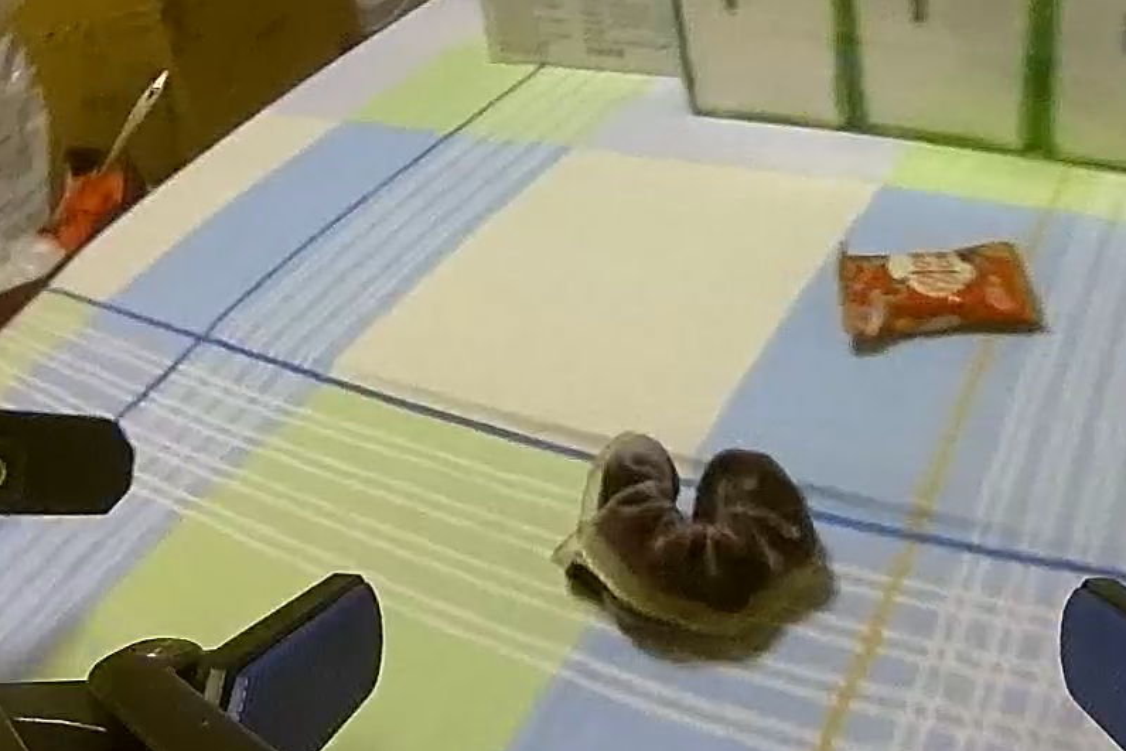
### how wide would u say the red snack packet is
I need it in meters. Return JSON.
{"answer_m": 0.029}

